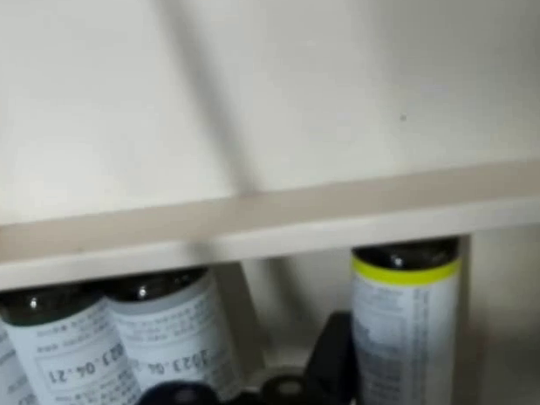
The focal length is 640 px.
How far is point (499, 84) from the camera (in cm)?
13.7
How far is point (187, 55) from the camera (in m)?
0.133
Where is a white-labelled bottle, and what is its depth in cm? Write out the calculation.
Pixel: (406, 343)
Edges: (356, 359), (454, 357)
Apparent span = √((454 − 356)² + (359 − 357)²) = 98 px
Actual span ≈ 2.1 cm
Depth = focal length × actual span / apparent span = 640 × 2.1 / 98 = 13.7 cm
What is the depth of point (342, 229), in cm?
11.7
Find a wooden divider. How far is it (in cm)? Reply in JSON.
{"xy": [337, 207], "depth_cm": 12.6}
